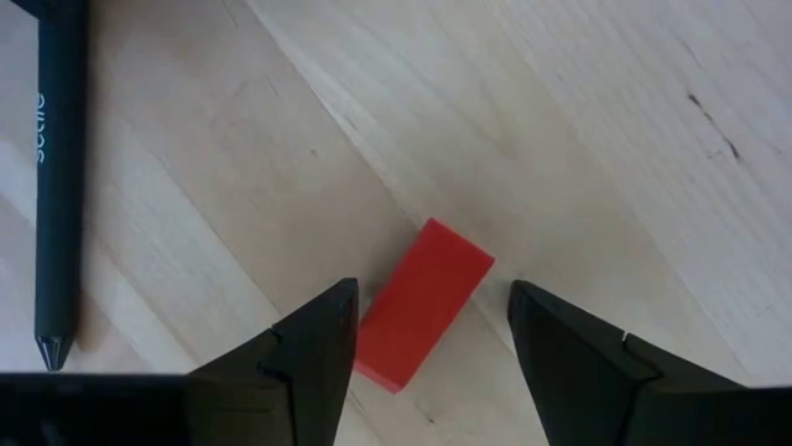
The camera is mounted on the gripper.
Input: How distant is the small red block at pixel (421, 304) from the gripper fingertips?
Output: 0.7 centimeters
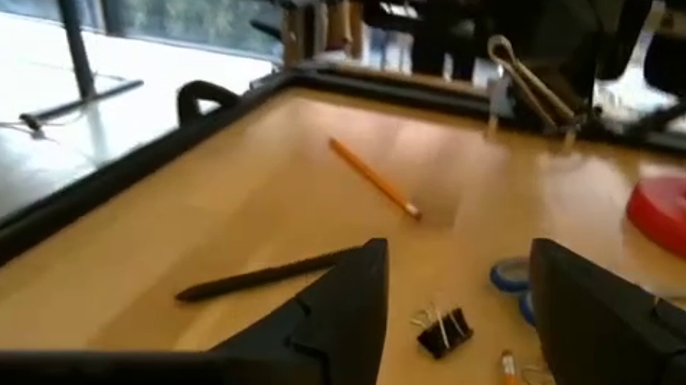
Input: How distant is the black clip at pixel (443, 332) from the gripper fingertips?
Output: 20.2 centimeters
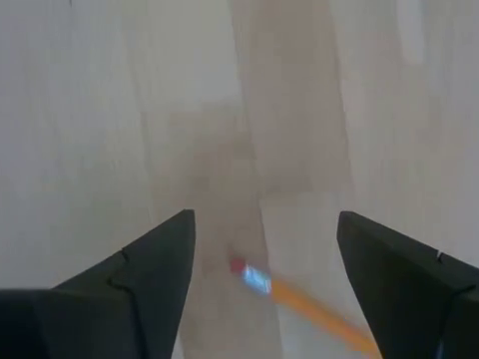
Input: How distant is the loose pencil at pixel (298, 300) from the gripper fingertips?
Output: 6.4 centimeters
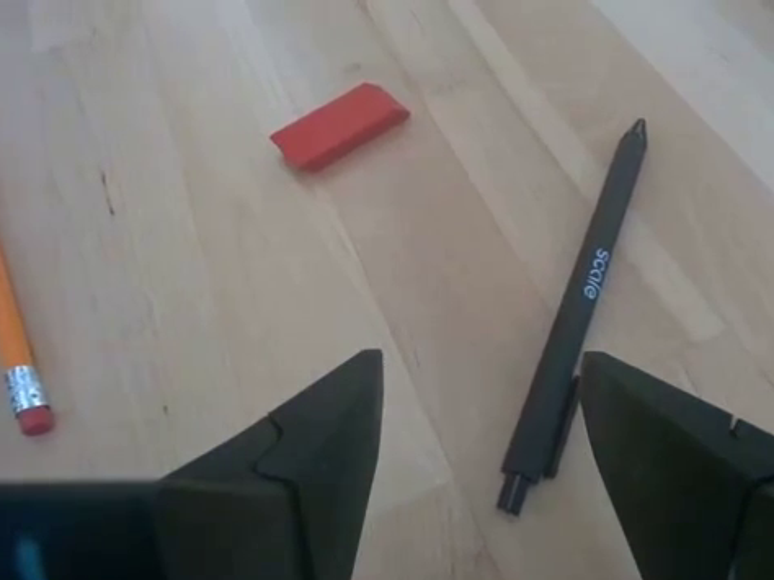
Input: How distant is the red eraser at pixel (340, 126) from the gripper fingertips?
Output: 12.8 centimeters
